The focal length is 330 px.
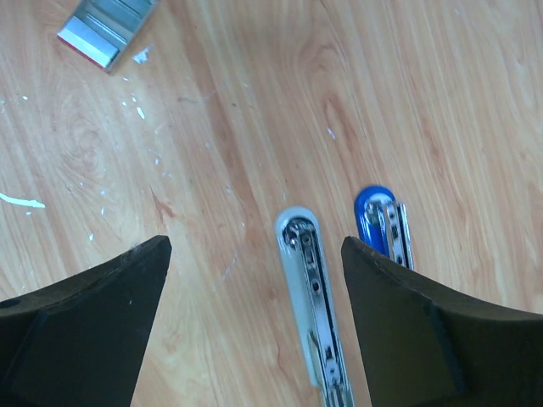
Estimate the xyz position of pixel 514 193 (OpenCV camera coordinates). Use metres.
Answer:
(0.237, -0.007, 0.315)

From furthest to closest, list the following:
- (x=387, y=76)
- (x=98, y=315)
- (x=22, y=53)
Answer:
(x=387, y=76) → (x=22, y=53) → (x=98, y=315)

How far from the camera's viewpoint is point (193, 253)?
26.1 cm

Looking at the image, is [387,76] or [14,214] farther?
[387,76]

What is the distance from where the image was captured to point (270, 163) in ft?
0.883

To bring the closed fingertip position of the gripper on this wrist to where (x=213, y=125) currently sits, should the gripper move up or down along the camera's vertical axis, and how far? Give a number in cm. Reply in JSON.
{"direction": "up", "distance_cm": 7.9}

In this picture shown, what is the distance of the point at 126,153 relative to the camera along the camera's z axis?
9.77 inches

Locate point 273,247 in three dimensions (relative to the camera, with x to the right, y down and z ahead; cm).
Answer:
(0.4, 3.8, 27.3)

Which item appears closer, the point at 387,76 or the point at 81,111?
the point at 81,111

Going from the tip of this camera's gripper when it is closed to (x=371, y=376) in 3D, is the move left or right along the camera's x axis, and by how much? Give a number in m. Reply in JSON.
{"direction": "right", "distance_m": 0.041}

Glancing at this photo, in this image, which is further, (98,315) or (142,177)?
(142,177)

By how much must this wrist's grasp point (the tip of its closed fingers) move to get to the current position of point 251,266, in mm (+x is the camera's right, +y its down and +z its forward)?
(-8, 34, 121)

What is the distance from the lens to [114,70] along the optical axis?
0.800 feet

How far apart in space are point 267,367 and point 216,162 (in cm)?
17.7

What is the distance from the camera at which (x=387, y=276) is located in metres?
0.098

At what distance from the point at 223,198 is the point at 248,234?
0.035 meters

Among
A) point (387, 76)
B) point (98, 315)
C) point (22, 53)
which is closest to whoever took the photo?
point (98, 315)

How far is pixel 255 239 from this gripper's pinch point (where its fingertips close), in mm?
122

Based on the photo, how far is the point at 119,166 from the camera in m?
0.247

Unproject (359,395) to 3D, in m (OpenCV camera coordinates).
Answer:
(0.081, 0.175, 0.295)

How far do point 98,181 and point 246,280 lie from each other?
0.137 m

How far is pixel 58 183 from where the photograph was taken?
0.240 meters

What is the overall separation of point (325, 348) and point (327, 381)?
0.027 metres

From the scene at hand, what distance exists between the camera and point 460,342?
6.0 centimetres

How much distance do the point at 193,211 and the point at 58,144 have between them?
10.9cm

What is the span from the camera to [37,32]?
0.233 m

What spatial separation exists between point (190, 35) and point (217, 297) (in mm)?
207
